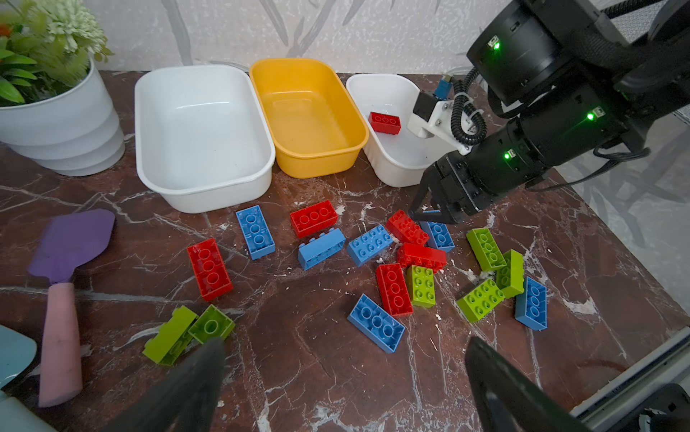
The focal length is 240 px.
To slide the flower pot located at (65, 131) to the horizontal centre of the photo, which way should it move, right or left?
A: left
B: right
B: right
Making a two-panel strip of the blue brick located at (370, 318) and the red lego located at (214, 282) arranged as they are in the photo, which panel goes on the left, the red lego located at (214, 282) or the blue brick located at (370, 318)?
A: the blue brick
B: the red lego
B: the red lego
